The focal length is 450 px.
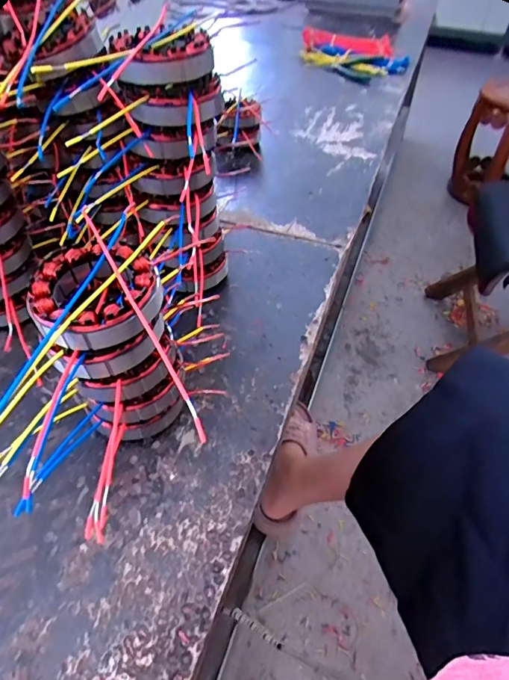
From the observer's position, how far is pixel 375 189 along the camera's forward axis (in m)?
1.512

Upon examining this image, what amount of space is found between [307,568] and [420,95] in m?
2.199

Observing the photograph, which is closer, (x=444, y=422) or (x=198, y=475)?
(x=198, y=475)

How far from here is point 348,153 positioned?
0.809 meters

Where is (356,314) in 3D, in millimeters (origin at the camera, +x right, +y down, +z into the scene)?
(287, -70, 1257)

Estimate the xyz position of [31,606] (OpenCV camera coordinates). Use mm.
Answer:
(-155, 185, 310)

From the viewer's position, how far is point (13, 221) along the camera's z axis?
1.444 ft

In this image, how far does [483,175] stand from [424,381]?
108.2 centimetres

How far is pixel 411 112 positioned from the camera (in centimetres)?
221.2

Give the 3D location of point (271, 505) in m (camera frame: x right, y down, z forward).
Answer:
(0.026, 0.261, 0.703)

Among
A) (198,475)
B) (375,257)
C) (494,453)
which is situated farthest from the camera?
(375,257)

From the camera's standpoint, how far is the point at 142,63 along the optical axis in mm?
358

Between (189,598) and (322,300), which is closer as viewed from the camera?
(189,598)

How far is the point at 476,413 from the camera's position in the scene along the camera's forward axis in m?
0.488

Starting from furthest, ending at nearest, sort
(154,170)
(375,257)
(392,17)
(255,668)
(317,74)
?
1. (392,17)
2. (375,257)
3. (317,74)
4. (255,668)
5. (154,170)

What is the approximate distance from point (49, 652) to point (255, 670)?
0.583m

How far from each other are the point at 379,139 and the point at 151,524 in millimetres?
787

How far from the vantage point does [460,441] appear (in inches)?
19.90

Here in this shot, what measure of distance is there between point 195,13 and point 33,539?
177.5 centimetres

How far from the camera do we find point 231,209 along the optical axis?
2.231 ft

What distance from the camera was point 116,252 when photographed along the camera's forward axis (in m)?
0.328

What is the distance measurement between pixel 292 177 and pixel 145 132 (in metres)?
0.402

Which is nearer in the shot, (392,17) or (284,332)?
(284,332)
